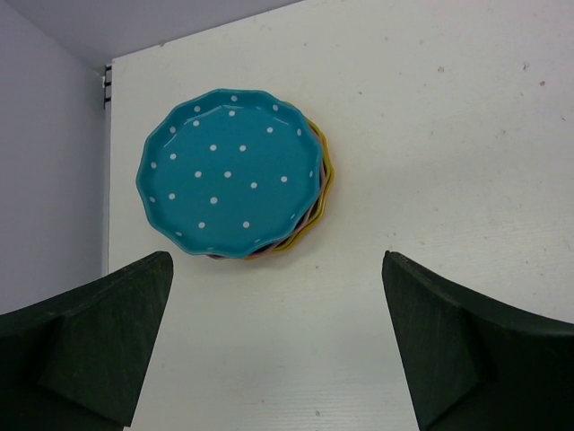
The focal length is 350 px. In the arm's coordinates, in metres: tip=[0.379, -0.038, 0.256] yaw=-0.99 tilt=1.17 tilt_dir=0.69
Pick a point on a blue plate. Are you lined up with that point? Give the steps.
Blue plate: at (229, 172)
Going straight down, the gripper lands at: (341, 295)
Offset right in the picture ≈ -0.107 m
Offset up in the picture ≈ 0.127 m
Picture right, in the arm's axes = (cos(yaw), sin(yaw)) = (cos(-0.99), sin(-0.99)) = (0.549, -0.836)
Picture up, in the arm's axes = (-sin(yaw), cos(yaw)) = (0.836, 0.549)
Move = offset right × picture right + offset up × picture up = -0.107 × (0.549, -0.836) + 0.127 × (0.836, 0.549) = (0.047, 0.159) m
New position = tip + move = (0.379, -0.038) + (0.047, 0.159) = (0.426, 0.121) m
Distance to move = √(0.047² + 0.159²) = 0.166 m
Lined up (within 0.02 m)? 0.166 ≥ 0.02, so no
